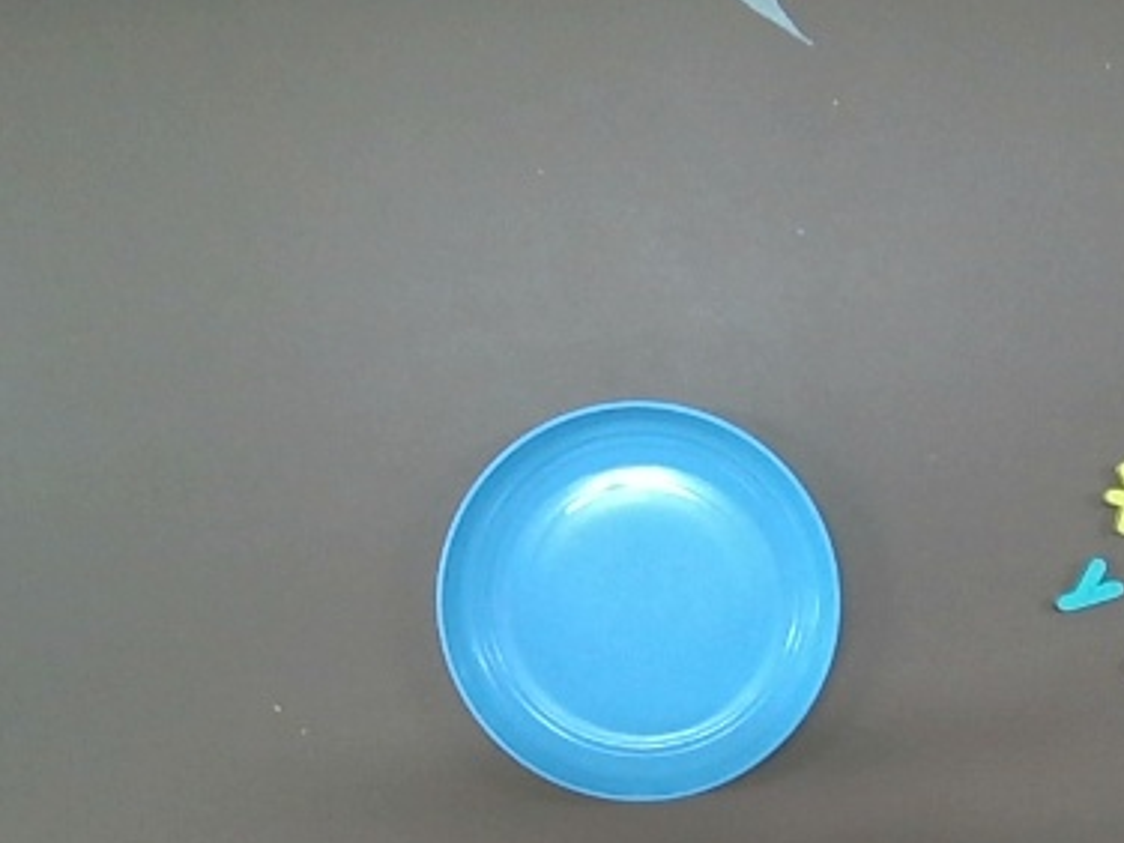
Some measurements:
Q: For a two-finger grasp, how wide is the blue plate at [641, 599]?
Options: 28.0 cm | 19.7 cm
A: 19.7 cm
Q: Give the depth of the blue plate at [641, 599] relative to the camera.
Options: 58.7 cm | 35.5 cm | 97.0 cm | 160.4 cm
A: 58.7 cm
